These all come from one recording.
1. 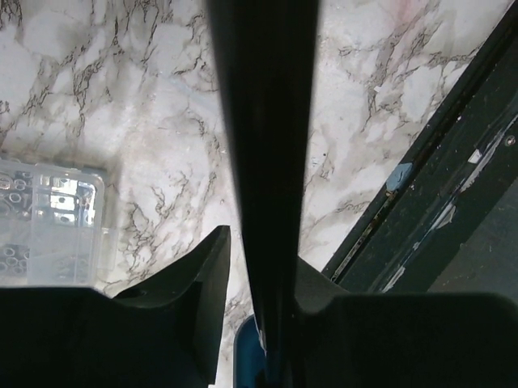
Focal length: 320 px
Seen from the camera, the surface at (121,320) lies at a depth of 1.7 inches.
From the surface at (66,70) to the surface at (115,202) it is 4.8 inches.
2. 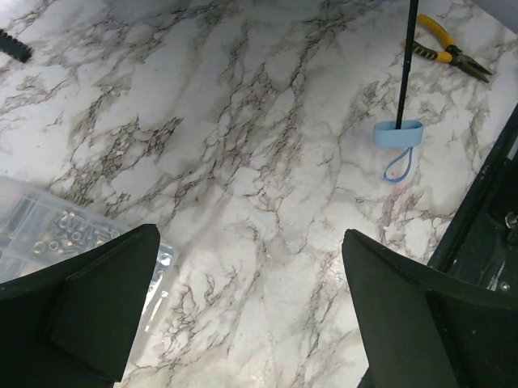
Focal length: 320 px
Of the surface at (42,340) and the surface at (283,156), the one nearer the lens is the surface at (42,340).
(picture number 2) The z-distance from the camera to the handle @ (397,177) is 17.8 inches.
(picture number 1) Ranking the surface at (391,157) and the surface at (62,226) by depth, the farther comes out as the surface at (391,157).
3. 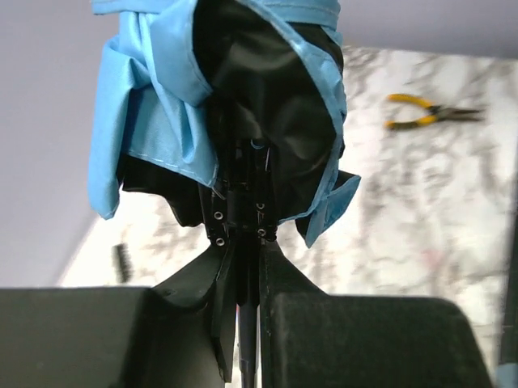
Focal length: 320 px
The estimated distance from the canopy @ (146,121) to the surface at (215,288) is 1.8 inches.
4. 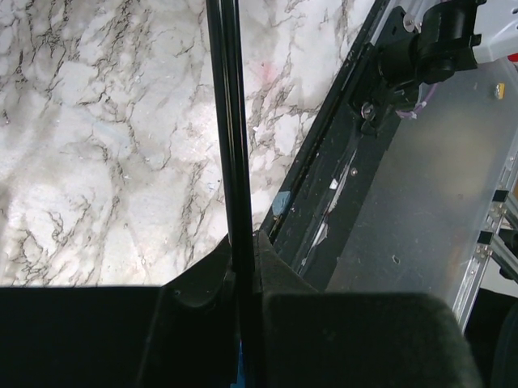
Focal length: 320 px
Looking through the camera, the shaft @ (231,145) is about 3.4 inches away.
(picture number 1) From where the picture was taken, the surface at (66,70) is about 10.2 inches away.
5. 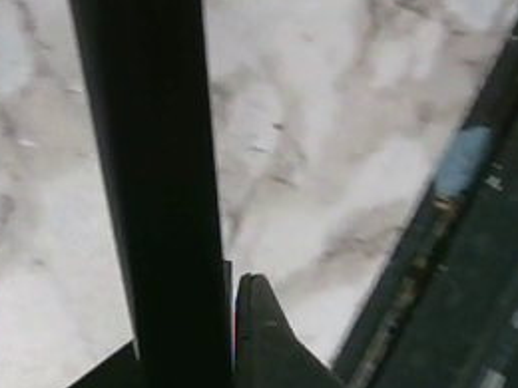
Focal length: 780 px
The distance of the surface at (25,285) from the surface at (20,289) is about 0.1 inches.
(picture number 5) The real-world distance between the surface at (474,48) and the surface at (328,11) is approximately 3.0 inches.
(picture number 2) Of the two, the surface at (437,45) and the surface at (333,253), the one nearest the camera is the surface at (333,253).
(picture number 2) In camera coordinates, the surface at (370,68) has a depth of 19.8 inches.
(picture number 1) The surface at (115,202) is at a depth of 12.0 inches.
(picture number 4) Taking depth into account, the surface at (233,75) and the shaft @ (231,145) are 0.7 inches apart.
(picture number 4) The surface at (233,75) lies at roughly 3.2 inches from the camera.
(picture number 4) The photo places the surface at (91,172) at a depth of 12.3 inches.
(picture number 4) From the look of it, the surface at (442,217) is 25.1 inches from the camera.
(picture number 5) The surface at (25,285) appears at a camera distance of 12.6 inches.
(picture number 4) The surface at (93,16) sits 11.9 inches from the camera.
